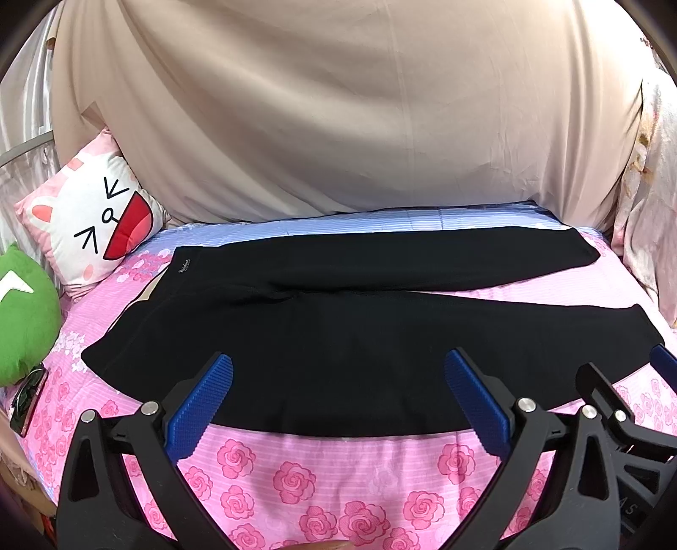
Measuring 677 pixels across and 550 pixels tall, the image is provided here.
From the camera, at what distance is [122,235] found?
48.4cm

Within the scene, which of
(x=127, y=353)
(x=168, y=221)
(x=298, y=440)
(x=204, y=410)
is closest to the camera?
(x=204, y=410)

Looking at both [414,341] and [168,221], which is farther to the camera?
[168,221]

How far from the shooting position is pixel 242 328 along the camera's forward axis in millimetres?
304

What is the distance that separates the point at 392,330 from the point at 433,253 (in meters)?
0.169

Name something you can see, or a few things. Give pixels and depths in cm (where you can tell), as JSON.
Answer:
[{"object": "green plush", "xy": [26, 313]}, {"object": "cat-face pillow", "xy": [93, 229]}, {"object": "pink rose bedsheet", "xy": [296, 478], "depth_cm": 16.8}, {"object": "beige cloth", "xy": [339, 127], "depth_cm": 37.1}]

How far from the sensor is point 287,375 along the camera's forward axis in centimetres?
24.9

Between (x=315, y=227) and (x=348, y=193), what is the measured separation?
0.336ft

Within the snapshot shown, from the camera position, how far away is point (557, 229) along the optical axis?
0.456 meters

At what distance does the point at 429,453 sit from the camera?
0.174 meters

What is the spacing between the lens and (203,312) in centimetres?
32.4

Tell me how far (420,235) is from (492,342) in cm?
24.3

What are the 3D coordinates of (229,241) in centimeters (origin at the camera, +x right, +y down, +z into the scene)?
(-23.5, -7.6, 53.7)

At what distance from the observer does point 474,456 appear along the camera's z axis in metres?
0.161

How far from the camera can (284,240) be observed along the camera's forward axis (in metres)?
0.463

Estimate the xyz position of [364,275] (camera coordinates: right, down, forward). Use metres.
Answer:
(0.037, -0.001, 0.341)

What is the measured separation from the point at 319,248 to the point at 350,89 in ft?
0.878

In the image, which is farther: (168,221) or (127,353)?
(168,221)
